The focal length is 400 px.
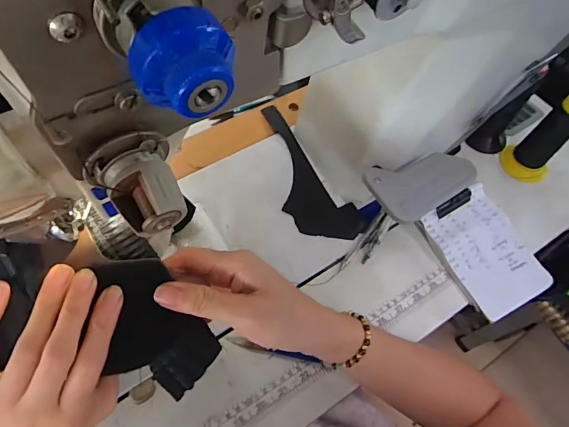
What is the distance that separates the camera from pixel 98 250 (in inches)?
9.58

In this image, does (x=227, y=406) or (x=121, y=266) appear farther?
(x=227, y=406)

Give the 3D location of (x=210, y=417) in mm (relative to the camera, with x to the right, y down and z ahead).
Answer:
(-70, 194, 376)

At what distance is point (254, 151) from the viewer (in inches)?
19.61

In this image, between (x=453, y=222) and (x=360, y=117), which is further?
(x=453, y=222)

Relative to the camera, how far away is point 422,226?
0.484 meters

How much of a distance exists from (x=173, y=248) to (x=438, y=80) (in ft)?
0.998

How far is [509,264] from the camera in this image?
478 millimetres

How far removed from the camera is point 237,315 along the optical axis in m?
0.243

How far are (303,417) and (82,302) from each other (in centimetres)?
24.9

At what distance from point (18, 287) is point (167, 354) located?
99 mm

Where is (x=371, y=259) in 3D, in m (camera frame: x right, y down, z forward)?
(0.102, 0.055, 0.466)

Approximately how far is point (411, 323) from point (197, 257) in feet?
0.924

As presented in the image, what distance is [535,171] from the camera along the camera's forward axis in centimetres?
55.0

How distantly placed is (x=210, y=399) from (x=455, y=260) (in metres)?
0.313

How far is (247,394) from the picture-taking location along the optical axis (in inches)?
15.42

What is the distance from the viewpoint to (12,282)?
0.771ft

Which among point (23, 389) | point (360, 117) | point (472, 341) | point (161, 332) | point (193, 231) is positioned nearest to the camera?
point (23, 389)

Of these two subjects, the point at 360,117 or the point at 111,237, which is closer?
the point at 111,237

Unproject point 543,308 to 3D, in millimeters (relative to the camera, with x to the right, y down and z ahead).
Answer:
(543, 199, 827)

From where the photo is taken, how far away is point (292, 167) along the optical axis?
502 mm

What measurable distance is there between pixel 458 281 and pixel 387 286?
84 mm

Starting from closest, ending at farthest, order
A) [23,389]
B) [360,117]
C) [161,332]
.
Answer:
1. [23,389]
2. [161,332]
3. [360,117]
